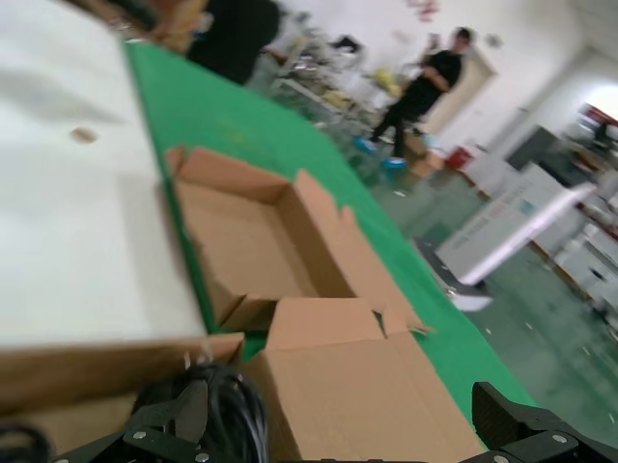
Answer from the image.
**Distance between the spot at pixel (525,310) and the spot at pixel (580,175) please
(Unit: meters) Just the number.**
2.15

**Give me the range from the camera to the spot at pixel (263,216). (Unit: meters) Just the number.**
0.58

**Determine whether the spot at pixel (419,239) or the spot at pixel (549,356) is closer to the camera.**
spot at pixel (419,239)

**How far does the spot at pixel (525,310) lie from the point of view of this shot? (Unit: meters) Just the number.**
3.92

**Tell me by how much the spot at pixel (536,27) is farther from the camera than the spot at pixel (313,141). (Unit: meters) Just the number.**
4.87

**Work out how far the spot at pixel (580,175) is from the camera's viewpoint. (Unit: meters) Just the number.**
2.22

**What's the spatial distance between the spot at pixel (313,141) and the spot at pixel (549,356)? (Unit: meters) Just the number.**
3.48

